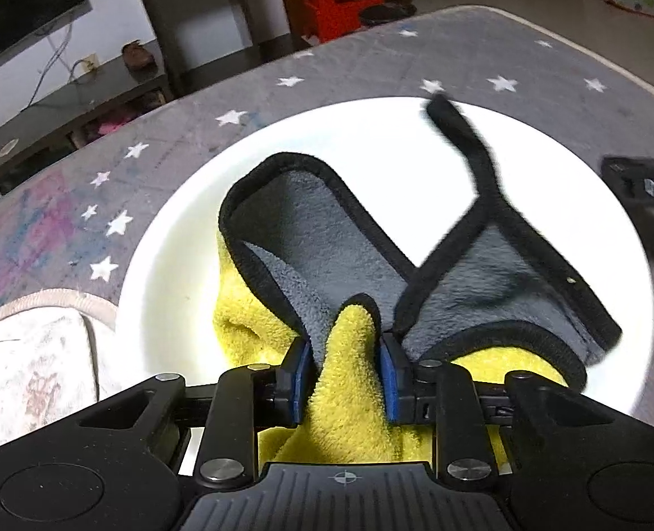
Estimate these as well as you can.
grey star-patterned table cover pixel - (292,70)
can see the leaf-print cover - NO
